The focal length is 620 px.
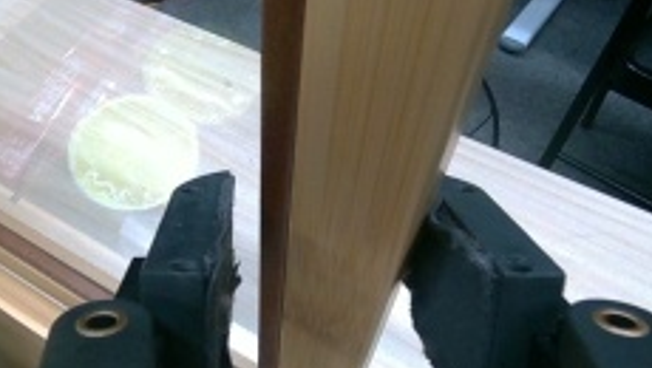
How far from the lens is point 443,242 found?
8.5 centimetres

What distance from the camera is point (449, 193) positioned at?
93 millimetres

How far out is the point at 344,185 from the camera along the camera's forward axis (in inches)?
3.06

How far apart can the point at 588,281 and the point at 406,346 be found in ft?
0.38

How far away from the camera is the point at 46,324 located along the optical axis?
0.20m

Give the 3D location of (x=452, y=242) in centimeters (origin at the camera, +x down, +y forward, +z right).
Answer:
(0.8, 8.2, 1.6)

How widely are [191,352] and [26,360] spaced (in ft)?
0.58

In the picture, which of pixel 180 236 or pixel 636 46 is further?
pixel 636 46

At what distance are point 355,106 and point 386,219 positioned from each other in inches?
0.78

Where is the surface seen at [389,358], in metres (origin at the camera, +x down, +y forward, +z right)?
(0.083, 0.298, 0.030)

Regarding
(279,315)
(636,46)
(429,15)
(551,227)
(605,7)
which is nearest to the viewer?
(429,15)

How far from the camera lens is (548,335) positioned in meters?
0.07

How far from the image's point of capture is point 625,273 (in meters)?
0.36

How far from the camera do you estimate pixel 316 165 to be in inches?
3.02

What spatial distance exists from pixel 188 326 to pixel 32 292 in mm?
167

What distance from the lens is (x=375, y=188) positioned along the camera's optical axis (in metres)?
0.08

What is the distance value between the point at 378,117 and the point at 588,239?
1.107 feet

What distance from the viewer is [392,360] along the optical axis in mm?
297

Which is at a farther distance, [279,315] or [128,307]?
[279,315]

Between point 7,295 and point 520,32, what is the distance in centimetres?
162.5

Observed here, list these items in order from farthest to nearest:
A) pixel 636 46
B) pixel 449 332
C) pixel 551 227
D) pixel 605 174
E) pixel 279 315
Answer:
pixel 605 174
pixel 636 46
pixel 551 227
pixel 279 315
pixel 449 332

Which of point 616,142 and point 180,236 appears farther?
point 616,142

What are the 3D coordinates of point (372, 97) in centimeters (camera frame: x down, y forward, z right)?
(-0.9, 6.5, 0.5)
